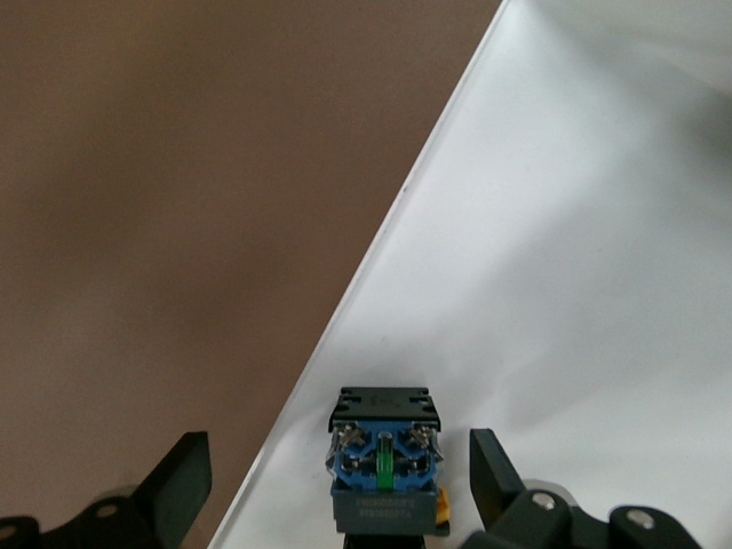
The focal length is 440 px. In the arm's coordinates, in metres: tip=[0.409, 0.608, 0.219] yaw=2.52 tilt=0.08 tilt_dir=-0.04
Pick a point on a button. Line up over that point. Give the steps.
Button: pixel (383, 459)
Spot straight below the gripper: (339, 437)
Offset right in the picture ≈ 0.017 m
Offset up in the picture ≈ 0.001 m
Picture right, in the arm's axes = (cos(yaw), sin(yaw)) = (cos(2.52), sin(2.52)) = (-0.813, 0.582)
Picture up, in the arm's axes = (-sin(yaw), cos(yaw)) = (-0.582, -0.813)
Move = offset right · picture right + offset up · picture up = 0.017 · (-0.813, 0.582) + 0.001 · (-0.582, -0.813) = (-0.014, 0.009) m
New position = tip + move = (0.409, 0.608) + (-0.014, 0.009) = (0.395, 0.617) m
Distance to move = √((-0.014)² + 0.009²) = 0.017 m
Lined up already (within 0.02 m)? 0.017 < 0.02, so yes
